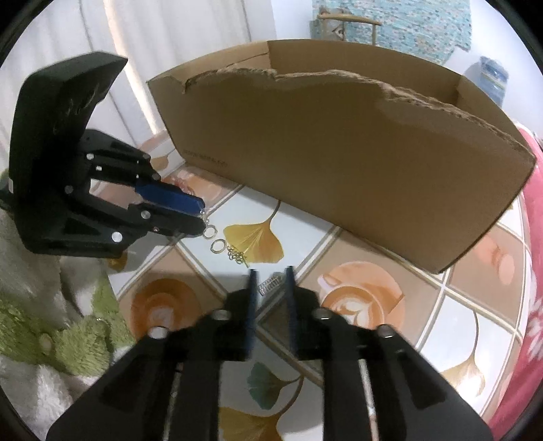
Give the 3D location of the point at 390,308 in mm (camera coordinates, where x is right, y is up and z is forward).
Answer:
(78, -54, 110)

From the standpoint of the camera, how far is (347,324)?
6.9 centimetres

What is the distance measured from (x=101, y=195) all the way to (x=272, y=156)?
0.869ft

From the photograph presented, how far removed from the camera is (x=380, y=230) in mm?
124

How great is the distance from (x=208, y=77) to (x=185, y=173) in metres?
0.134

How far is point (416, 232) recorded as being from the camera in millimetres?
103

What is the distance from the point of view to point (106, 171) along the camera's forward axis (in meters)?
0.127

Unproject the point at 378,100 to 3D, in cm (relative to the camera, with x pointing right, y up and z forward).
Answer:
(4.5, 5.1, 6.6)

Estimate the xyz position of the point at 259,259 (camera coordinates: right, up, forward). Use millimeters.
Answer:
(-6, -25, 145)

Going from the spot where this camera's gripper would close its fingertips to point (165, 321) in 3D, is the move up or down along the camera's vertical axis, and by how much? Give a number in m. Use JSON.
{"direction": "down", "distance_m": 0.032}

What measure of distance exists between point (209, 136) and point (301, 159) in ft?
0.281

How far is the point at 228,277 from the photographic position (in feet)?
0.459

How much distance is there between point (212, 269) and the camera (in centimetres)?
14.6

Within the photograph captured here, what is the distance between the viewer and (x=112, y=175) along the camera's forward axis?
0.434 ft

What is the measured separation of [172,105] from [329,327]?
198 mm

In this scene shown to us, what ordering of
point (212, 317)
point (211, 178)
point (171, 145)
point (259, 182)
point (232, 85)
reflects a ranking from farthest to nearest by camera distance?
point (171, 145)
point (211, 178)
point (259, 182)
point (232, 85)
point (212, 317)

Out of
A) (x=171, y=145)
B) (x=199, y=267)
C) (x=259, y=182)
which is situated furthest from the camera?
(x=171, y=145)

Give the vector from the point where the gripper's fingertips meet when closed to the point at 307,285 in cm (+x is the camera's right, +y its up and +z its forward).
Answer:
(2.4, -0.3, 0.0)

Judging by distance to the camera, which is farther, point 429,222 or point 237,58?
point 237,58

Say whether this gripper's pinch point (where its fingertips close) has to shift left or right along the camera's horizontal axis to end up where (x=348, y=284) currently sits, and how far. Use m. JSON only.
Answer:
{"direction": "right", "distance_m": 0.050}

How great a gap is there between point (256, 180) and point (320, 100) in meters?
0.098

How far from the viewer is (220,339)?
0.068 meters

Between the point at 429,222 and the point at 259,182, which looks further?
the point at 259,182

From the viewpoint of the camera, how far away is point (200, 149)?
0.185 meters

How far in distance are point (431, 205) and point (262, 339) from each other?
0.122 metres

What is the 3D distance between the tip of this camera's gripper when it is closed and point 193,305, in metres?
0.057

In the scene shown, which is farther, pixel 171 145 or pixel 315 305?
pixel 171 145
